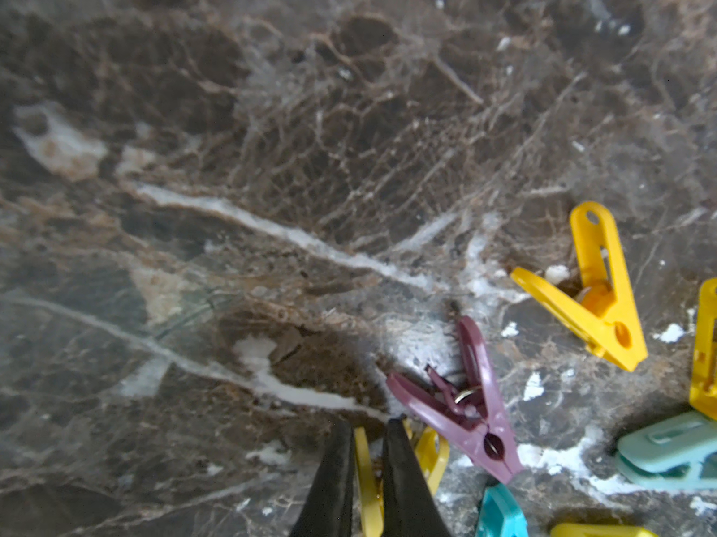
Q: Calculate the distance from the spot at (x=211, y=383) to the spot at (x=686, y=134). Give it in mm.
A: 167
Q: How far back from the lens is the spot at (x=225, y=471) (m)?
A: 0.092
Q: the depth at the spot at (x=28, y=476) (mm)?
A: 82
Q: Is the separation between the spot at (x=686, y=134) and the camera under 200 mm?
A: yes
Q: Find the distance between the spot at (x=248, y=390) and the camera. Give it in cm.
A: 8.8
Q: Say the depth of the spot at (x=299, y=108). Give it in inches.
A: 3.0
